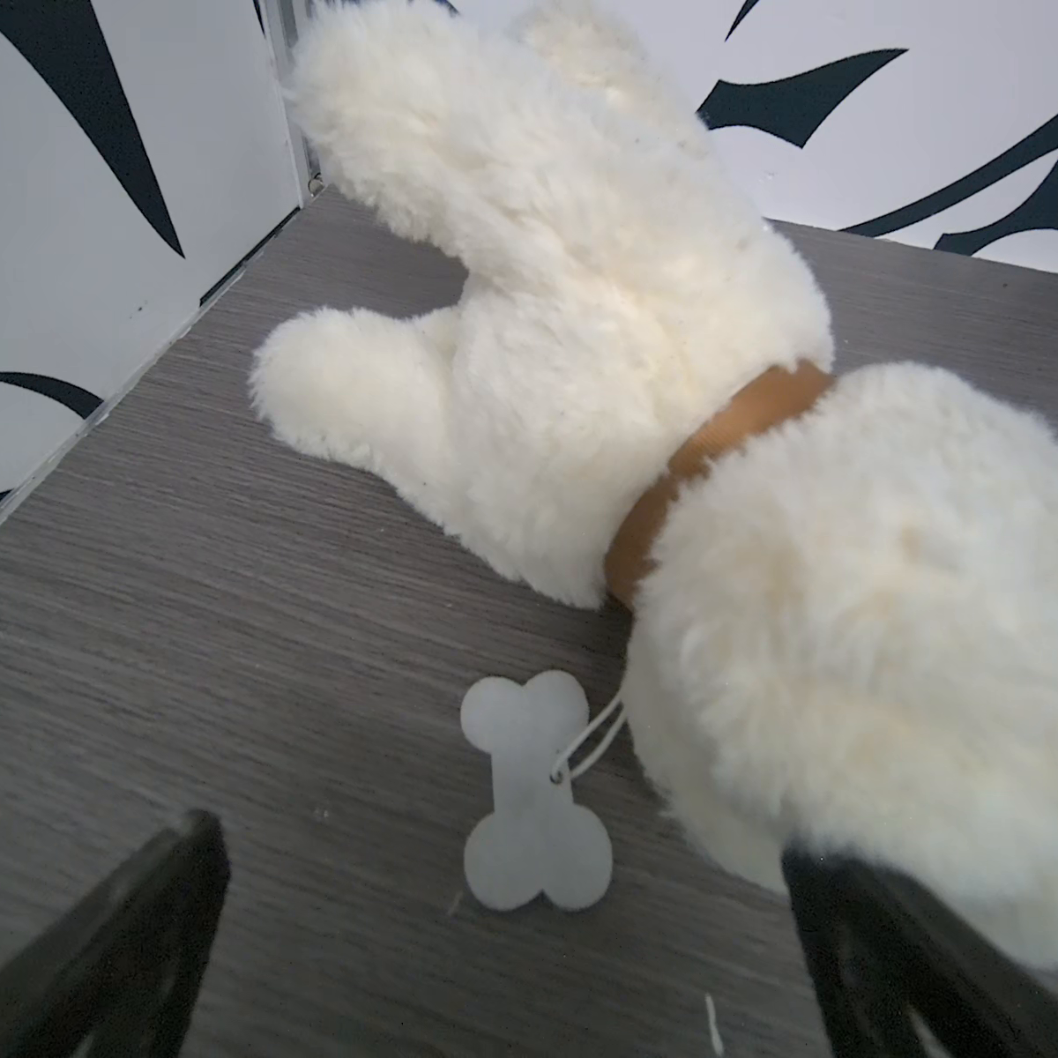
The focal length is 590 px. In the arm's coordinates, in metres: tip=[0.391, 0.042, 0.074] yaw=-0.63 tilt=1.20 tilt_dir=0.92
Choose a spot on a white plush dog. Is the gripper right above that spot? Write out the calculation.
White plush dog: at (916, 641)
Where the gripper would land: (482, 914)
Offset right in the picture: about 0.050 m
Offset up in the picture: about 0.010 m
Picture right, in the arm's axes = (cos(yaw), sin(yaw)) = (cos(-0.63), sin(-0.63)) = (0.808, -0.589)
Picture up, in the arm's axes = (-sin(yaw), cos(yaw)) = (0.589, 0.808)
Move = offset right * picture right + offset up * picture up = 0.050 * (0.808, -0.589) + 0.010 * (0.589, 0.808) = (0.046, -0.021) m
New position = tip + move = (0.391, 0.042) + (0.046, -0.021) = (0.437, 0.021) m
Distance to move = sqrt(0.046^2 + (-0.021)^2) = 0.051 m
Lined up (within 0.02 m)? 0.051 >= 0.02, so no
